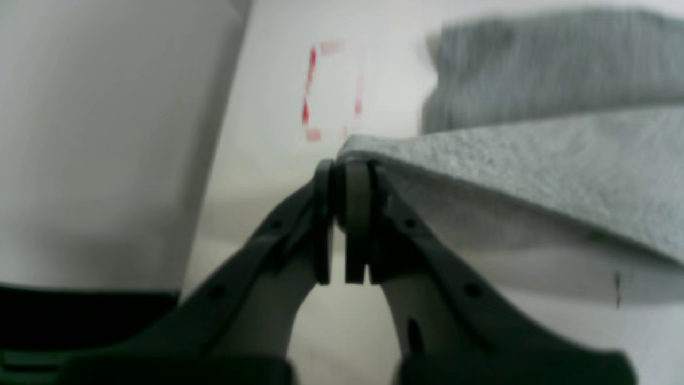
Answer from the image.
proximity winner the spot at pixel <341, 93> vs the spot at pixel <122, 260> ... The spot at pixel <341, 93>
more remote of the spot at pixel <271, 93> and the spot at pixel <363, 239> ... The spot at pixel <271, 93>
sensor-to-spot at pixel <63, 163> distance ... 0.429 meters
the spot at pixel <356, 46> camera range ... 0.421 meters
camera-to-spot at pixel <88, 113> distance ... 0.454 meters
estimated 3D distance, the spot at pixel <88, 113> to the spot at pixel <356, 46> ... 0.433 meters
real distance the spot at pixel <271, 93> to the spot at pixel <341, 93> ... 0.125 meters
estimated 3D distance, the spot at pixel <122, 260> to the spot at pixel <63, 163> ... 0.176 meters
